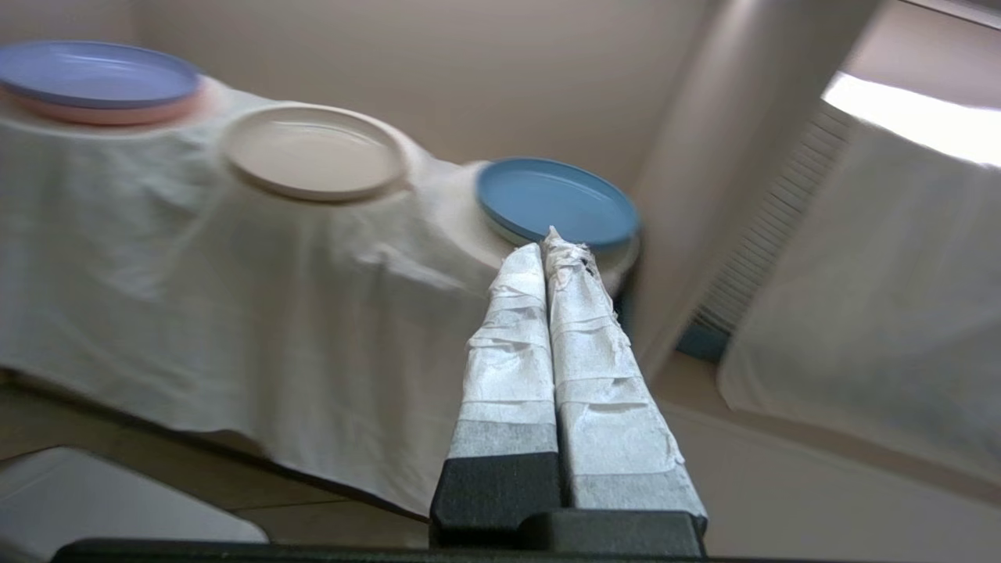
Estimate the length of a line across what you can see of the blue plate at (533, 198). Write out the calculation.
Actual size ~ 19.1 cm
Opposite edges: (477, 189), (637, 216)
Apparent size = sqrt((637 - 477)**2 + (216 - 189)**2) = 162 px
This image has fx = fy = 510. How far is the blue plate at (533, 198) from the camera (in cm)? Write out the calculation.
Depth = focal length * actual size / apparent size = 510 * 19.1 / 162 = 60.1 cm
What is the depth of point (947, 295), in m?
0.504
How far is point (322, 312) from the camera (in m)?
0.535
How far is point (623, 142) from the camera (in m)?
0.736
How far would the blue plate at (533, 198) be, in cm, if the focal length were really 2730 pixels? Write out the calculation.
Depth = focal length * actual size / apparent size = 2730 * 19.1 / 162 = 321.9 cm
